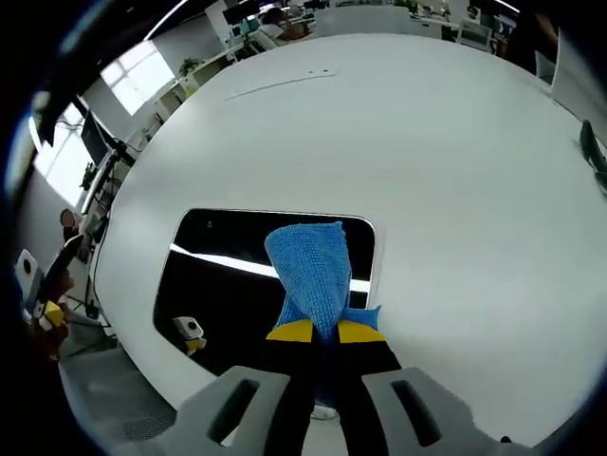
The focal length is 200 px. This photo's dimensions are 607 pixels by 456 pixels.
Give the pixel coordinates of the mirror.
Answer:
[222, 285]

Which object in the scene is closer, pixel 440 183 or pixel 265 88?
pixel 440 183

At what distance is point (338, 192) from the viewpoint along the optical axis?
17.0 cm

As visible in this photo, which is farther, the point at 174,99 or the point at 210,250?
the point at 174,99

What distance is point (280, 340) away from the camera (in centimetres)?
7.8

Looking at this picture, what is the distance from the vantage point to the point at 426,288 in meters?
0.12

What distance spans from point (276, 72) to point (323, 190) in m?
0.41

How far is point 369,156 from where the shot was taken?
179 mm

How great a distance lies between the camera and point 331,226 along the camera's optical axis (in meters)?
0.12

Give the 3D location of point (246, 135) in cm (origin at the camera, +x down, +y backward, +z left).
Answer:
(-13.7, -25.0, 9.7)

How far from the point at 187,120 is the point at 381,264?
0.59 metres

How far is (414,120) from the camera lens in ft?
0.61

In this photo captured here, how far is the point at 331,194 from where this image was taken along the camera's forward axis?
171mm

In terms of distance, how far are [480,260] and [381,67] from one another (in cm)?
36.5

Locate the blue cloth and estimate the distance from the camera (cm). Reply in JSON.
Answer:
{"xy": [310, 265], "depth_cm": 10.5}

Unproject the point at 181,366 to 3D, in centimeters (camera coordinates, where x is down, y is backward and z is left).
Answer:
(13.7, -13.5, 13.5)

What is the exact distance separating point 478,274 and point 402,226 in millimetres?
74

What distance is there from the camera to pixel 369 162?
176mm

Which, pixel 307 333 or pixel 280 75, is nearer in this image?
pixel 307 333
